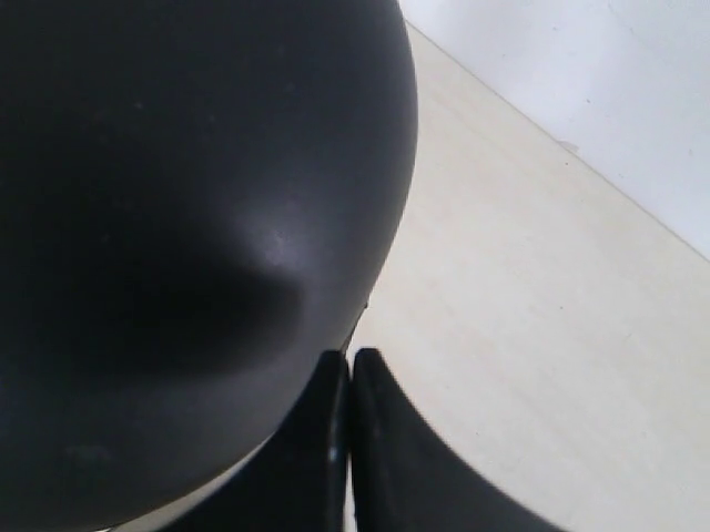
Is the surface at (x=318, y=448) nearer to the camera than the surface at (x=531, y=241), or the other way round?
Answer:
The surface at (x=318, y=448).
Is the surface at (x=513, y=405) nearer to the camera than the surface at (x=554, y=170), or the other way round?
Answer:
The surface at (x=513, y=405).
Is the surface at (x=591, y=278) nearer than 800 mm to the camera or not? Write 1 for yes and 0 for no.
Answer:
1
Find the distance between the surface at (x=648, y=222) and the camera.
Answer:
About 578 mm.
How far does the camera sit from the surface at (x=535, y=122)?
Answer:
About 619 mm.
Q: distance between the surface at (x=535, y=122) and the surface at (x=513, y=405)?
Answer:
About 317 mm.
